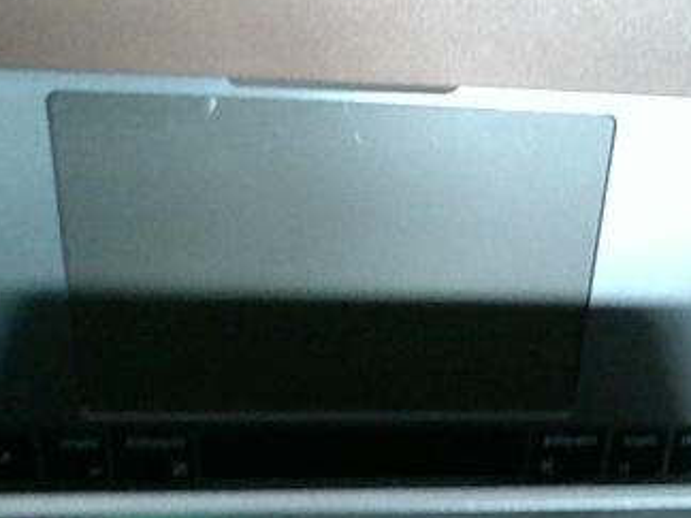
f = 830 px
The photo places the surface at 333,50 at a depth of 8.0 in.
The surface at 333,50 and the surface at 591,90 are 2.6 in apart.
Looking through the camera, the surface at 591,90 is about 8.2 in away.
